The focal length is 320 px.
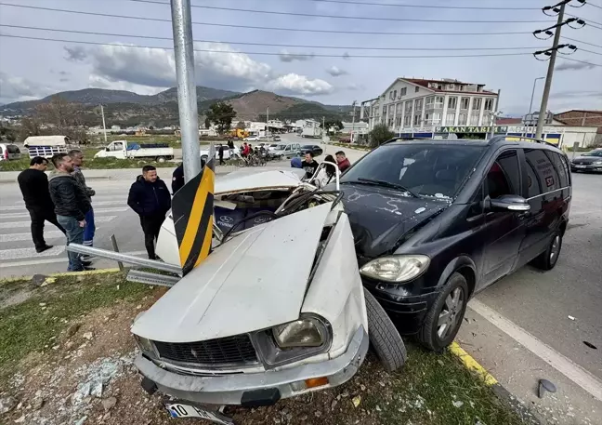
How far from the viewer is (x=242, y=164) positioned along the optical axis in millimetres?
24172

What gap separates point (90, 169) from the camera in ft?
61.7

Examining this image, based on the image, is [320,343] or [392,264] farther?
[392,264]

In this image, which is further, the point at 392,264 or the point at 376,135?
the point at 376,135

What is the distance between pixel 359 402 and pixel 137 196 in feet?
12.9

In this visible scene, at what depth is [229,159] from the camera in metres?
25.8

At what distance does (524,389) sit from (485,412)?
52 cm

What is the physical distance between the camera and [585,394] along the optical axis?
7.80 feet

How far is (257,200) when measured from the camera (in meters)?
3.76

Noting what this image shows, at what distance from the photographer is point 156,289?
380 centimetres

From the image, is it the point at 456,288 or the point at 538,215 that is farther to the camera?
the point at 538,215

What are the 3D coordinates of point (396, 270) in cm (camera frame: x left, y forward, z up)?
(-70, 236, -43)

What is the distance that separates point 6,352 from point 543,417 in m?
4.30

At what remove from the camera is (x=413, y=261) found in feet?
7.75

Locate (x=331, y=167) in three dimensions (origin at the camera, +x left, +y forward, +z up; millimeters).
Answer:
(-352, 3713, 520)

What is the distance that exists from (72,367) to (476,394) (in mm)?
3170

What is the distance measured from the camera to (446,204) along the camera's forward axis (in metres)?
2.77

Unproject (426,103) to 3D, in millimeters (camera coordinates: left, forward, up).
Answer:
(-22332, 56531, 19283)

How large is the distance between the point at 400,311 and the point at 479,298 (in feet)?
6.42

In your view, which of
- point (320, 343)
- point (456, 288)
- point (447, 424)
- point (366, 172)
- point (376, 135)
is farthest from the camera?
point (376, 135)

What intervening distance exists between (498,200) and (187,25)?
3539 millimetres

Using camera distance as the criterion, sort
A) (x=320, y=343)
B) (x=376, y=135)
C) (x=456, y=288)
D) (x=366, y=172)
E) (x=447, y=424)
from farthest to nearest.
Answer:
1. (x=376, y=135)
2. (x=366, y=172)
3. (x=456, y=288)
4. (x=447, y=424)
5. (x=320, y=343)

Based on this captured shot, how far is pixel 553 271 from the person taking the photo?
4.58m
